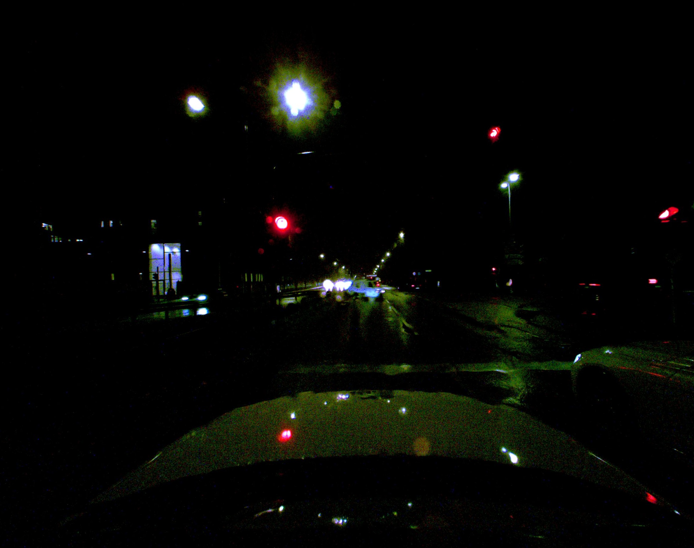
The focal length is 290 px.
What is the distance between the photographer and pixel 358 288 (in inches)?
928

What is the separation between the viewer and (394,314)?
1285 centimetres

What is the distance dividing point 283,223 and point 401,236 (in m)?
48.7

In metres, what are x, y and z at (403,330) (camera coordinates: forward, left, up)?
(8.87, -1.79, -1.74)

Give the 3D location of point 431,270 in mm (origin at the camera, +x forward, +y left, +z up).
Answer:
(45128, -13671, 559)

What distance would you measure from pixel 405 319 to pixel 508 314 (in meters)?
4.65

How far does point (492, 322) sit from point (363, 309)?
13.9 metres

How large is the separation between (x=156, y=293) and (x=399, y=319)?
85.8ft

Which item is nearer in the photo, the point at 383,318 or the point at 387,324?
the point at 387,324

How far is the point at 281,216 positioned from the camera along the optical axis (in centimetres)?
910

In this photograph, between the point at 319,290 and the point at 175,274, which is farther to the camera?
the point at 175,274

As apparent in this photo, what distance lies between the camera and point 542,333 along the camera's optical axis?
24.9ft

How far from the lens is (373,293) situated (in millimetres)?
22781

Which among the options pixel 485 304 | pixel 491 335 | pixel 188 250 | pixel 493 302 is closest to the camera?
pixel 491 335

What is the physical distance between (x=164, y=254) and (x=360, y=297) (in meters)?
20.2

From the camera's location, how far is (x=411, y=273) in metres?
52.2

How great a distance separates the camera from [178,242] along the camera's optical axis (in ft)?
146

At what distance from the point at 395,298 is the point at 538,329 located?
15666mm

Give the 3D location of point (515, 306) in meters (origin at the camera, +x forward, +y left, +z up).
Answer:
(15.15, -9.32, -1.76)

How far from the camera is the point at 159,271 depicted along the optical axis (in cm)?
2937

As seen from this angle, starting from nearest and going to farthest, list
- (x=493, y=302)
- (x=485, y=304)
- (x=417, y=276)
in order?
(x=485, y=304) → (x=493, y=302) → (x=417, y=276)

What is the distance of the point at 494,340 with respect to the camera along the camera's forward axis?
7098 millimetres

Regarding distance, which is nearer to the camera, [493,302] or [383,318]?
[383,318]
